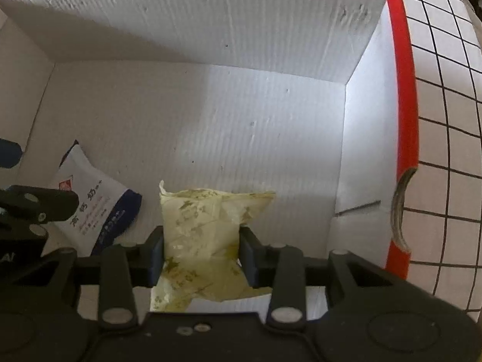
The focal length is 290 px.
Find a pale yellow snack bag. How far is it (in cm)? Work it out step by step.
Location: (204, 221)
Opposite edges: (209, 299), (217, 190)
Size in pixels = √((217 − 209)² + (299 − 190)²) = 109 px
Real size ≈ 5.3 cm
Depth = focal length × real size ÷ size in pixels = 290 × 5.3 ÷ 109 = 14.1 cm
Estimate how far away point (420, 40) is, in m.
0.198
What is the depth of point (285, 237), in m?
0.182
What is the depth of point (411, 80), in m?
0.088
